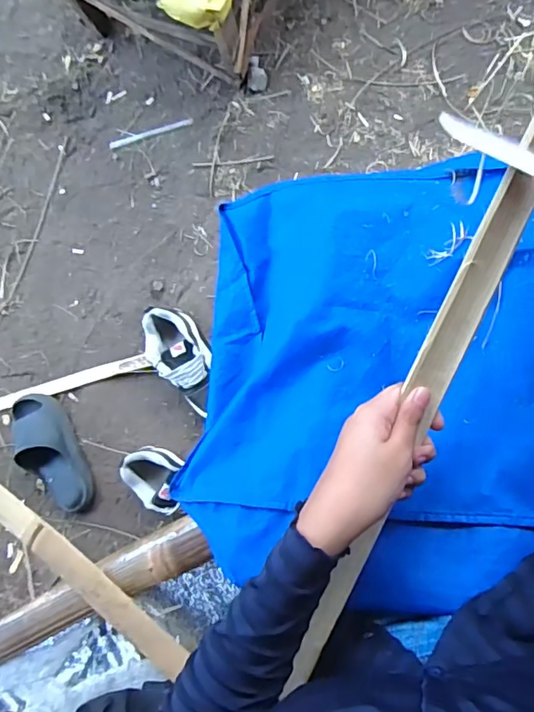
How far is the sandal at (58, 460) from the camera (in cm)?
114.5
